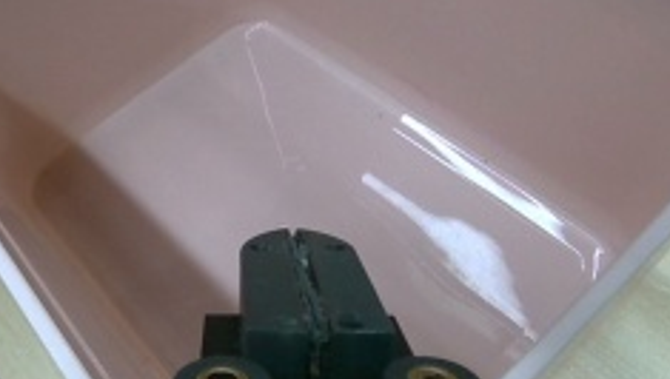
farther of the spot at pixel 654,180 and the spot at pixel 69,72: the spot at pixel 69,72
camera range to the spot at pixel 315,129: 27.2 centimeters
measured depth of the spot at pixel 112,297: 22.9 centimeters
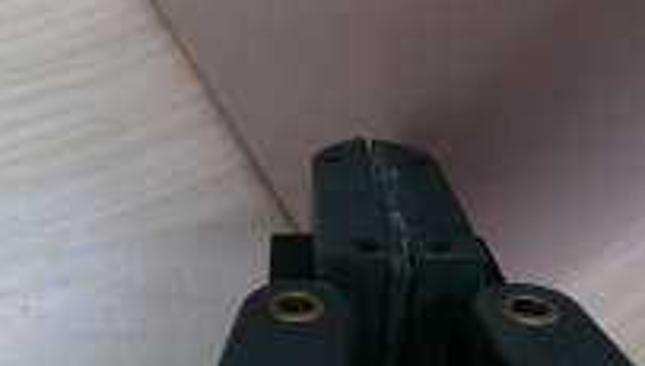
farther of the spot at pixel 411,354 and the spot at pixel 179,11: the spot at pixel 179,11
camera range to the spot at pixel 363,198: 9.3 centimeters
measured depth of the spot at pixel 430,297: 8.1 centimeters
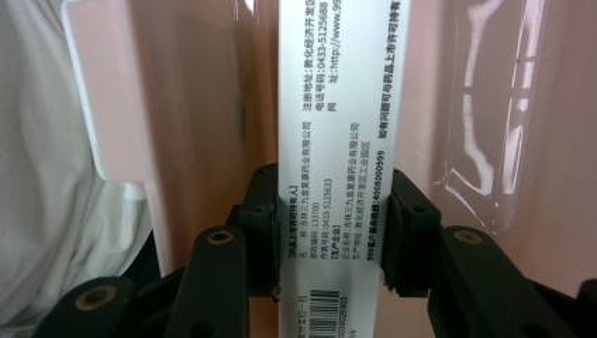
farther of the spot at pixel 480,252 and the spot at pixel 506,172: the spot at pixel 506,172
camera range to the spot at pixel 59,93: 18.5 centimeters
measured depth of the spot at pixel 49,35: 18.1 centimeters
